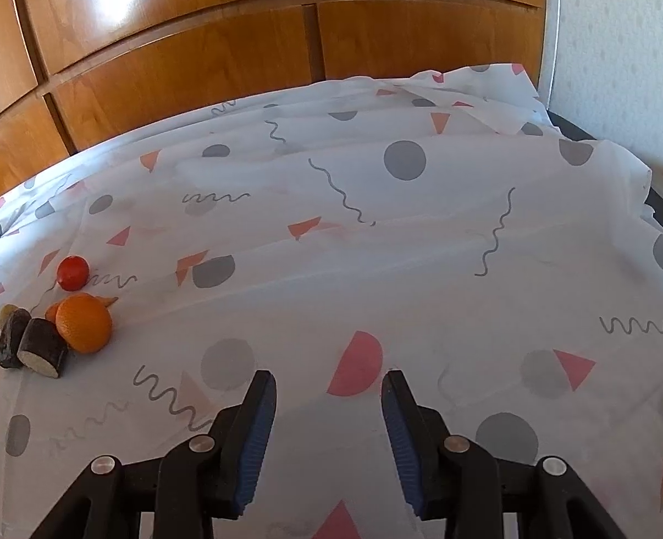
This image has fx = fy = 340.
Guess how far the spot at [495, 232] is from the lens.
210 millimeters
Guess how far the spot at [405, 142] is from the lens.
231 millimeters
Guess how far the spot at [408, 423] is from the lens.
83 millimeters
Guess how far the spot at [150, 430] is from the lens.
139 millimeters
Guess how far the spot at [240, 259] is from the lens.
219 millimeters
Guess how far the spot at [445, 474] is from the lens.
66 millimeters
